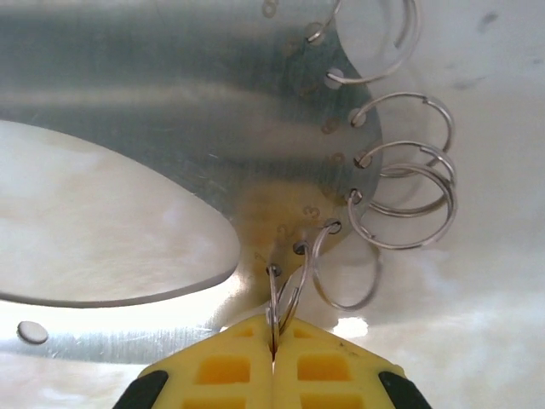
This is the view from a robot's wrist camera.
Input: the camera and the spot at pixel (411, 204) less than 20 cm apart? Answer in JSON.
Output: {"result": true}
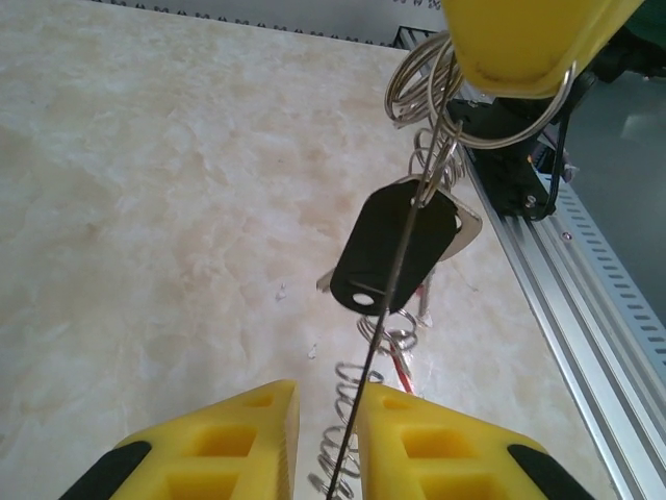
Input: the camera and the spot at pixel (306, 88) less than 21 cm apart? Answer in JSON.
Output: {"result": false}
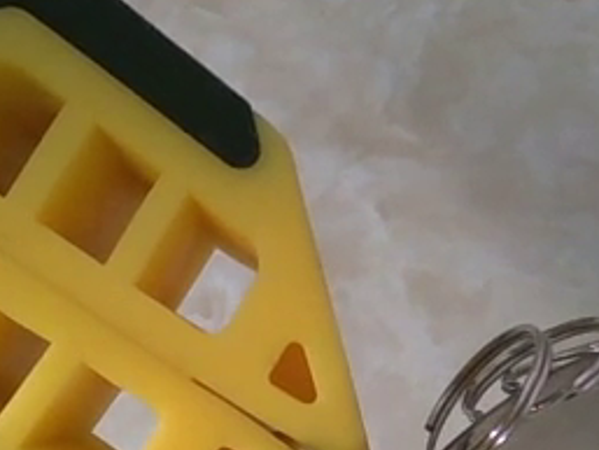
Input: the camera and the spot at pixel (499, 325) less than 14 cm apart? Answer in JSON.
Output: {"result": false}
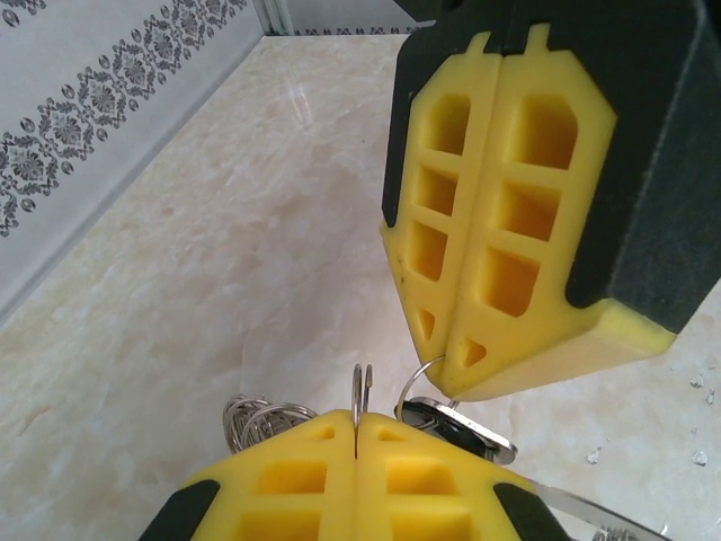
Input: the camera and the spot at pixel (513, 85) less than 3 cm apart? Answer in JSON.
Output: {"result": false}
